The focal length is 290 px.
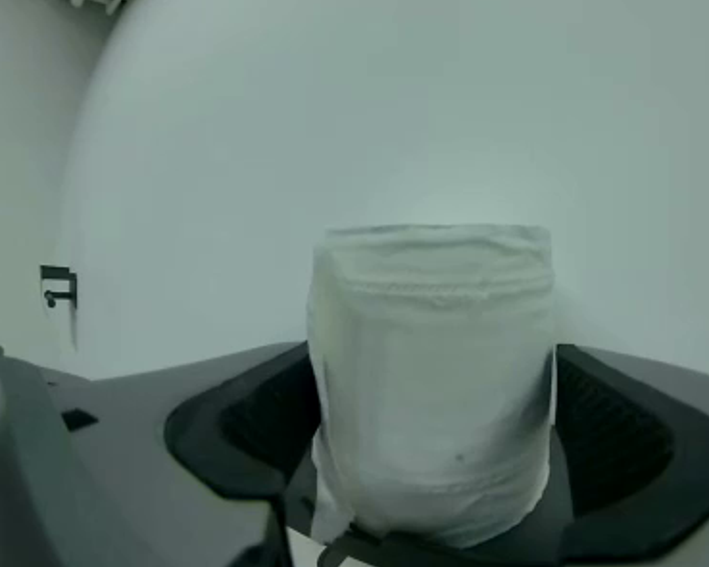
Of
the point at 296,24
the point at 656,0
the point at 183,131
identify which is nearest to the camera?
the point at 656,0

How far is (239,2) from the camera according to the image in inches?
11.57

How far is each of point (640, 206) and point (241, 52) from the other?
1.352ft

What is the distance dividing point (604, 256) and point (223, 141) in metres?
0.343

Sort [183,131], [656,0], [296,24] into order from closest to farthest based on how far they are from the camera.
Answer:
[656,0], [296,24], [183,131]

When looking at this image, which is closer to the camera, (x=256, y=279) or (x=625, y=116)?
(x=625, y=116)

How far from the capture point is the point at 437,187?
16.0cm

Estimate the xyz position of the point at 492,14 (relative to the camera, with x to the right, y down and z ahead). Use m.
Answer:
(0.085, -0.178, 0.124)

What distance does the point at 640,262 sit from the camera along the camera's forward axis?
0.332 feet

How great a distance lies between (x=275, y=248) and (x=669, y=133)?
0.278 m

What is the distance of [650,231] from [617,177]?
0.110 feet

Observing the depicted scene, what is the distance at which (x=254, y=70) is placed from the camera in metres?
0.258

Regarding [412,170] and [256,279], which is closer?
[412,170]

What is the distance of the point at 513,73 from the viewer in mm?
124

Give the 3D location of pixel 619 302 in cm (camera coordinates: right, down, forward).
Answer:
(12.9, 1.8, 11.0)

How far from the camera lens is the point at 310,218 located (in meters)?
0.215

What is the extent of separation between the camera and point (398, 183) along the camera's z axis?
17.4cm

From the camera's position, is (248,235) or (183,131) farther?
(183,131)

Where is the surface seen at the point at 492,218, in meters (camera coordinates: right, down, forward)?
(0.075, -0.034, 0.143)

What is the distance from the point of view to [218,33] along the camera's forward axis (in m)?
0.316

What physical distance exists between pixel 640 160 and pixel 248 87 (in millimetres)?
345

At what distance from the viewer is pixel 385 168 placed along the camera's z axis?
0.584 ft

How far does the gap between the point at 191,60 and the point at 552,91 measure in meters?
0.502
